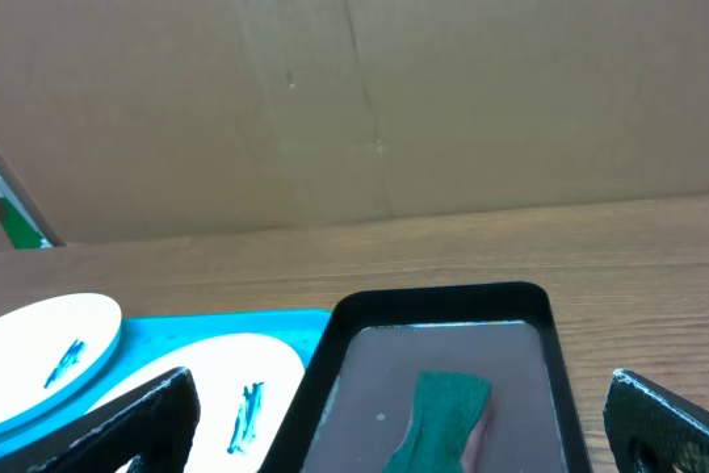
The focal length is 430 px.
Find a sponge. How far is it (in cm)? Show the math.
Position in the image: (453, 406)
Opposite edges: (412, 419), (482, 439)
Span in pixels = sqrt((482 - 412)^2 + (439 - 419)^2) = 73 px
Real span: about 4.7 cm
Distance = focal length * real span / span in pixels = 430 * 4.7 / 73 = 27.7 cm
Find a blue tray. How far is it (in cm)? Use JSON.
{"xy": [154, 335], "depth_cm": 47.1}
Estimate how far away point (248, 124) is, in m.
0.633
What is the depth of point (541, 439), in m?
0.277
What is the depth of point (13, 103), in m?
0.704
